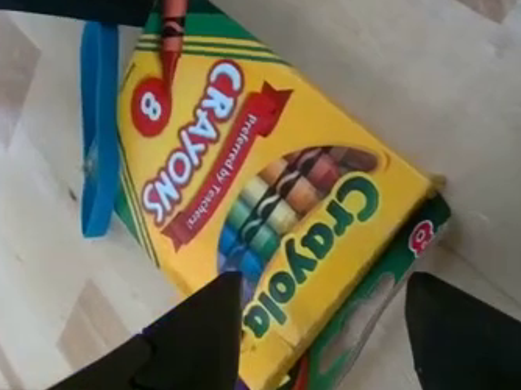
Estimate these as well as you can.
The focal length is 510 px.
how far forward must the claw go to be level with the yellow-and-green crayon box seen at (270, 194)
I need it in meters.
About 0.024 meters
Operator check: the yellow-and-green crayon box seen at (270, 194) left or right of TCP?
Left
